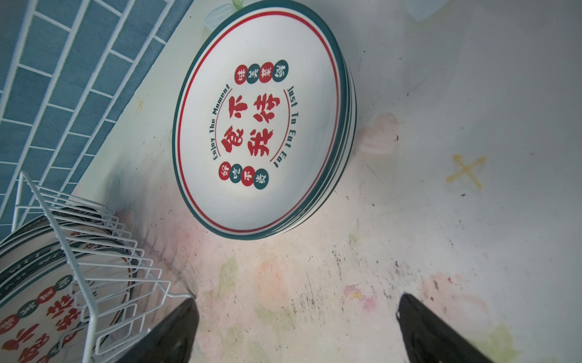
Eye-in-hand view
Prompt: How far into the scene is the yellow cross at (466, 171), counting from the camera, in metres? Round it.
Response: 0.15 m

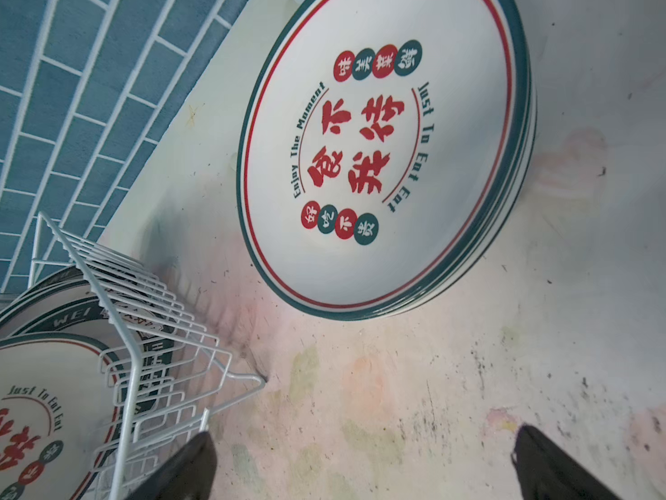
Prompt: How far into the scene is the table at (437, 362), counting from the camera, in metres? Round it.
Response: 0.18 m

